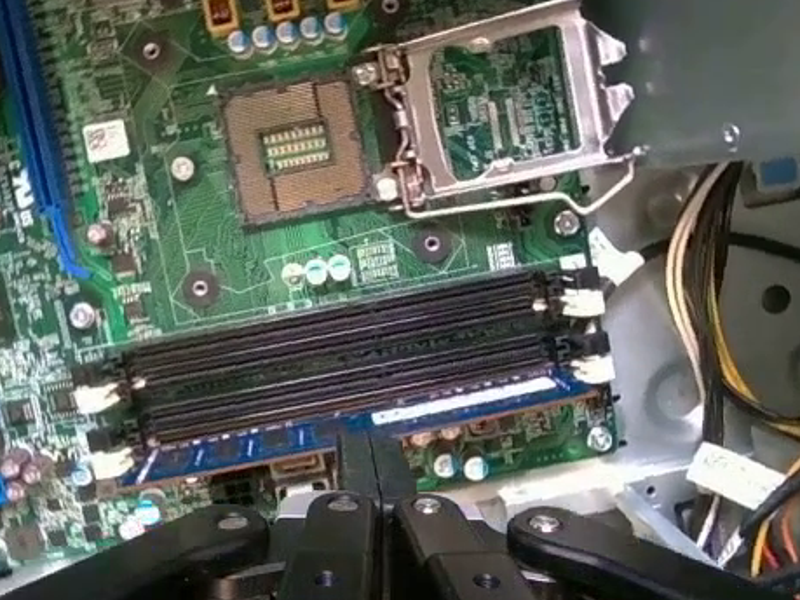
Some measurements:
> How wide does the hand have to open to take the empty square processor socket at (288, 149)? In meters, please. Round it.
0.04 meters
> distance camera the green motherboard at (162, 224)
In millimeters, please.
217 millimeters
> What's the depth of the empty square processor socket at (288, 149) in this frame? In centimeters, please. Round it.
21 centimeters
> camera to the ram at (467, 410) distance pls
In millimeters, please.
193 millimeters
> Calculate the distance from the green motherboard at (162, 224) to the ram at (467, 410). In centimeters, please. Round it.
11 centimeters
